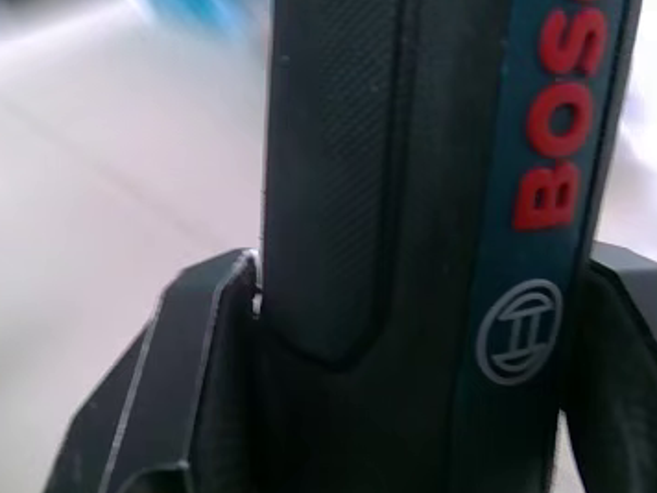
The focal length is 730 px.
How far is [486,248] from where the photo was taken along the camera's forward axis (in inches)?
2.52

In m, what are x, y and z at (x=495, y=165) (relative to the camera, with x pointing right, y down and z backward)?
(0.014, -0.007, -0.062)

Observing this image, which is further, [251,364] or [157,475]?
[251,364]

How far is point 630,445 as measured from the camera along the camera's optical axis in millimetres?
69

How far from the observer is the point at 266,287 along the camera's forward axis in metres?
0.08

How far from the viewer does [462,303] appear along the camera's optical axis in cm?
6.6

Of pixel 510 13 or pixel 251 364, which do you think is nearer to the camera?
pixel 510 13

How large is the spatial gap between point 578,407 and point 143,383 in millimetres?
48

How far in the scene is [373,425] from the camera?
0.233 ft

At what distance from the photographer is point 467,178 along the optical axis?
62mm

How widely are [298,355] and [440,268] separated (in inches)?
0.71

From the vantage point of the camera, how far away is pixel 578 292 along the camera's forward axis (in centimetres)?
7.3

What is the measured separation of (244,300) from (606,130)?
0.04 metres

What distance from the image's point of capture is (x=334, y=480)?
0.07 metres

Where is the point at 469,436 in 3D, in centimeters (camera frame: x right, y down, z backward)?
(1.4, 1.9, -7.1)

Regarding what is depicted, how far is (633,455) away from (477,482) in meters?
0.01

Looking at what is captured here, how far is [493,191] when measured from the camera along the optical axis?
0.06 metres

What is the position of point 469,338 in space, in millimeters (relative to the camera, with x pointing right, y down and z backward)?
(13, 8, -67)
